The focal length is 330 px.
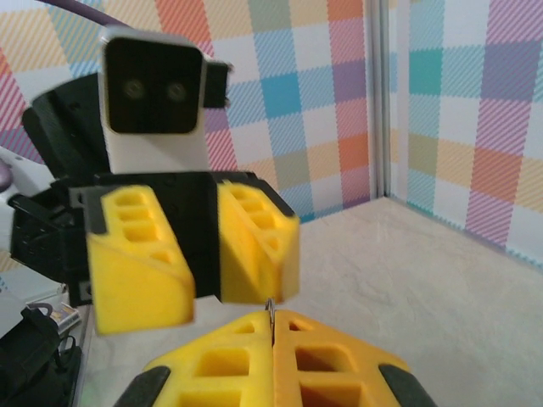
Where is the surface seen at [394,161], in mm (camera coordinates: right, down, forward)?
(325, -110, 850)

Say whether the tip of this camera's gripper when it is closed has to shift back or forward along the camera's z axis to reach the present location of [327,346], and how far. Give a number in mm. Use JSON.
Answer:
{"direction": "back", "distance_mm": 21}

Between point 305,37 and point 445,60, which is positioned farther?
point 305,37

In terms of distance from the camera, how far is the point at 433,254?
2.017 ft

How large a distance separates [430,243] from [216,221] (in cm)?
59.7

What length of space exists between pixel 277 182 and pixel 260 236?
68.8 centimetres

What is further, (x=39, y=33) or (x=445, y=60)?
(x=445, y=60)

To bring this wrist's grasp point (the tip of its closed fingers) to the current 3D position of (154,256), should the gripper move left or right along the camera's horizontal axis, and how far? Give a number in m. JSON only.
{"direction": "left", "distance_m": 0.036}

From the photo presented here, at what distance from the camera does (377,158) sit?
869mm

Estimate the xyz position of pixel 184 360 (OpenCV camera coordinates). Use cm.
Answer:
(-1.7, 3.1, 6.7)

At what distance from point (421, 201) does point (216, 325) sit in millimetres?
557

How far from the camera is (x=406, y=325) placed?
478 millimetres

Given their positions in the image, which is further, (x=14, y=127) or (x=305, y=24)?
(x=305, y=24)

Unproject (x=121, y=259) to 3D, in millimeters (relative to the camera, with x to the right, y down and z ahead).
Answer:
(-44, 16, 100)

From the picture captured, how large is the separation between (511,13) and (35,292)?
99.9cm

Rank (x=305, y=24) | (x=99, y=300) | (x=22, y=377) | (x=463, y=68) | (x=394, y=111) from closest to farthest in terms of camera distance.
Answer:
(x=99, y=300), (x=22, y=377), (x=463, y=68), (x=305, y=24), (x=394, y=111)

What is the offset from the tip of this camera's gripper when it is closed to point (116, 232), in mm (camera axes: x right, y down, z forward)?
(-51, -26, 16)

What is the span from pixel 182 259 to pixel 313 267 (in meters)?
0.557

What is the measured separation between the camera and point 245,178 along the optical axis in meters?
0.168

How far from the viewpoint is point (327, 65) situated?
751mm

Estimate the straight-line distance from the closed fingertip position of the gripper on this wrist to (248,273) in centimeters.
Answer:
3.9

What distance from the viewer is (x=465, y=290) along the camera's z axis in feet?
1.704

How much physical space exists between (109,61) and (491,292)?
0.586m

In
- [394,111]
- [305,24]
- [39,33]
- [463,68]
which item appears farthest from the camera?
[394,111]

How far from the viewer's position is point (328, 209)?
890 millimetres

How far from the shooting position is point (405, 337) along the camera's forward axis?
1.504 feet

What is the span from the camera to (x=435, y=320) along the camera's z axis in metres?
0.476
